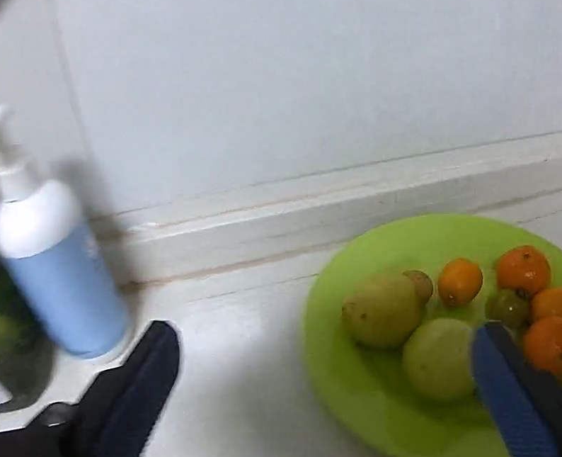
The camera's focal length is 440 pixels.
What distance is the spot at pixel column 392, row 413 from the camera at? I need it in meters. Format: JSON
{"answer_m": 0.226}
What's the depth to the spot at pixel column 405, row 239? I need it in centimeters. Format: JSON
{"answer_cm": 33.7}
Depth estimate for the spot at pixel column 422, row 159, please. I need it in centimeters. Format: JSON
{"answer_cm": 35.1}
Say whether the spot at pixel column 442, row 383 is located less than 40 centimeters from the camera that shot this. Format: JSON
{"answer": true}
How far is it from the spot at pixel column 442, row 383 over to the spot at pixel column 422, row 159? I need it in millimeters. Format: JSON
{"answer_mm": 201}
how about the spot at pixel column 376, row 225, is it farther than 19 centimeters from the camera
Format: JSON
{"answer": true}
